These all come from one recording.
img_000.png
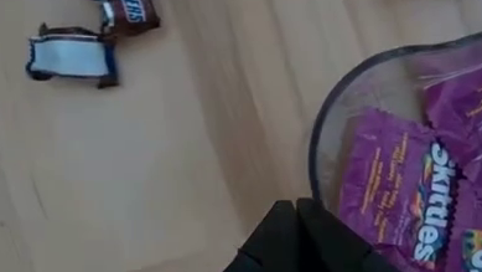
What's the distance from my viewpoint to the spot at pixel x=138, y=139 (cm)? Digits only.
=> 21.3
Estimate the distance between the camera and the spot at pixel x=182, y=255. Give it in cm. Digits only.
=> 21.1
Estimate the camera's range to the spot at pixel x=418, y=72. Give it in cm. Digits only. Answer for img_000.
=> 21.1
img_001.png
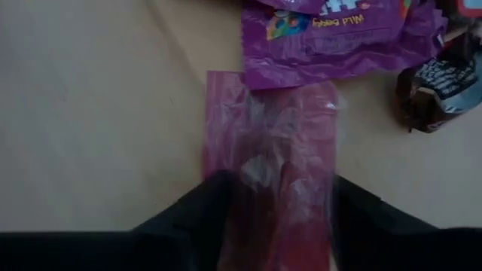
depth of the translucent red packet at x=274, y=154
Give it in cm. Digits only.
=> 9.2
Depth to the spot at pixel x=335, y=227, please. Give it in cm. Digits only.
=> 8.3
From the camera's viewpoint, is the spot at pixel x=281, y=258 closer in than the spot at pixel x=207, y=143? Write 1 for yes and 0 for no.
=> 1
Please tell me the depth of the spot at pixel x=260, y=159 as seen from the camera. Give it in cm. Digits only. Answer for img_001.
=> 9.5
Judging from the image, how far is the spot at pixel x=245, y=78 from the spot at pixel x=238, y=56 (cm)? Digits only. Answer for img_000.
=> 1.2
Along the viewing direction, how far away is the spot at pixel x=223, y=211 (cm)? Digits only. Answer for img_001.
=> 9.2
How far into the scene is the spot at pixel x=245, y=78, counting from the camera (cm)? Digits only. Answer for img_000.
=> 21.2
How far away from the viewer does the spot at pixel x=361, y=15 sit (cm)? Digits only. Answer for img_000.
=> 21.2
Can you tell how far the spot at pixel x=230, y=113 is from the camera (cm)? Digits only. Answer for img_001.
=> 10.6
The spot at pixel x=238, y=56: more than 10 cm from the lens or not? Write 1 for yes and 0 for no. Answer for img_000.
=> 1
